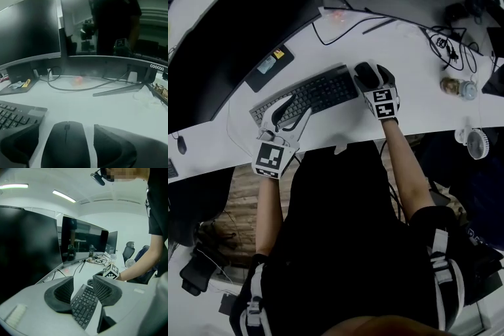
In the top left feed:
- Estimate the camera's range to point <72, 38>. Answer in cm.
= 24.7
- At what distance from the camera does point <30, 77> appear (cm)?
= 33.5
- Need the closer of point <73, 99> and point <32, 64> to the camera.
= point <73, 99>
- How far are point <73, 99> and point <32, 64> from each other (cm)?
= 37.5
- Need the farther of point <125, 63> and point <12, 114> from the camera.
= point <125, 63>
